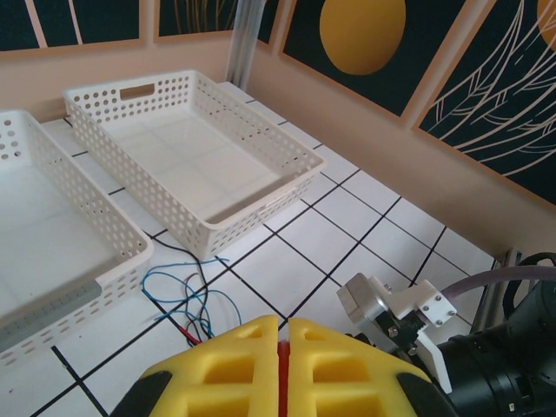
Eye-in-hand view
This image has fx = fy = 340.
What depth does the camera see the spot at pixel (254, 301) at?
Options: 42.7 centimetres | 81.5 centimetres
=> 42.7 centimetres
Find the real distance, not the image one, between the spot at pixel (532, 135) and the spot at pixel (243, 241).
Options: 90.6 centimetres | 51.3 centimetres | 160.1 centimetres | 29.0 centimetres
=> 51.3 centimetres
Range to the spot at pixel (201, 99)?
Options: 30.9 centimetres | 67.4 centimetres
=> 67.4 centimetres
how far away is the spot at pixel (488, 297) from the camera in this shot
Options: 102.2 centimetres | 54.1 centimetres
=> 54.1 centimetres
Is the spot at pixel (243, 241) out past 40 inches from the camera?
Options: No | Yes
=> No
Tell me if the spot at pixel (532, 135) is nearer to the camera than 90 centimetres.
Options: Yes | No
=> Yes
